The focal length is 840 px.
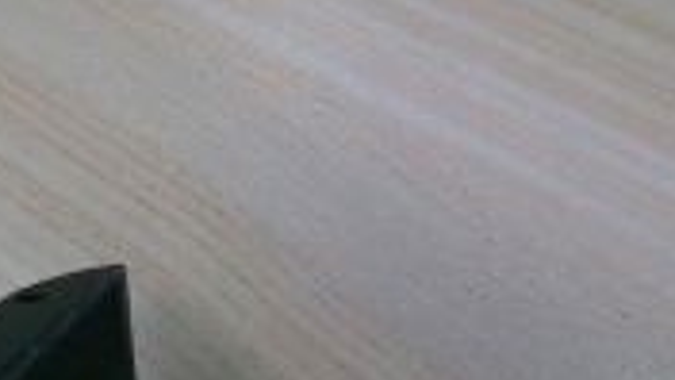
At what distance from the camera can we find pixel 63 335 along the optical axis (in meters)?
0.072

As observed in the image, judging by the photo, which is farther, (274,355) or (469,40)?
(469,40)

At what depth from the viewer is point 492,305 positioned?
0.346 ft

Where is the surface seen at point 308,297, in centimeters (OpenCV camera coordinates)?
(-0.4, 1.4, 10.8)

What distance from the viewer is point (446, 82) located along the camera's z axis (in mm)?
125

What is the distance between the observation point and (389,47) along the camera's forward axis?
129 millimetres

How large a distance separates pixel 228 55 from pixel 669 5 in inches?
2.73

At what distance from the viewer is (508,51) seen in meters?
0.127

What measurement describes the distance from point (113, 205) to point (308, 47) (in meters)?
0.038

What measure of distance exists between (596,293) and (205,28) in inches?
2.83

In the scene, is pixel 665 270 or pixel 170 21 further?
pixel 170 21

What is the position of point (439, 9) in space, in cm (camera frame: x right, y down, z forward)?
(1.6, -2.8, 13.2)

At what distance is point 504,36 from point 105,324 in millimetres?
78

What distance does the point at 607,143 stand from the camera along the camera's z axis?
0.117 m

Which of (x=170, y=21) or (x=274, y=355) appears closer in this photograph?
(x=274, y=355)

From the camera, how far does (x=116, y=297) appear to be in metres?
0.081

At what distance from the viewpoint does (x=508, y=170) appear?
116 mm

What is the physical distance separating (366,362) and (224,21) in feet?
0.199

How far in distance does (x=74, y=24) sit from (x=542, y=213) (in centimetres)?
7.8

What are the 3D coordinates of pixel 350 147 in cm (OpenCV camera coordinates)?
(0.2, -0.6, 12.0)

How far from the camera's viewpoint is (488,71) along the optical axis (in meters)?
0.125
